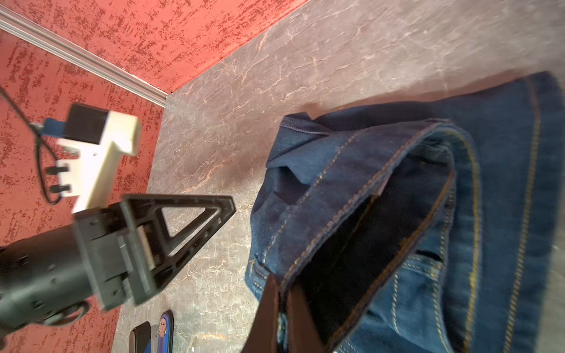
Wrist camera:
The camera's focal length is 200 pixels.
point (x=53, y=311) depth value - 13.9 cm
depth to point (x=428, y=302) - 14.3 cm
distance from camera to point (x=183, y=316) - 36.4 cm
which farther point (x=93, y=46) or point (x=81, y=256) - point (x=93, y=46)
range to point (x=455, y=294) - 14.5 cm
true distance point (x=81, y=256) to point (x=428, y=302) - 25.1 cm
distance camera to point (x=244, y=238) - 31.5 cm
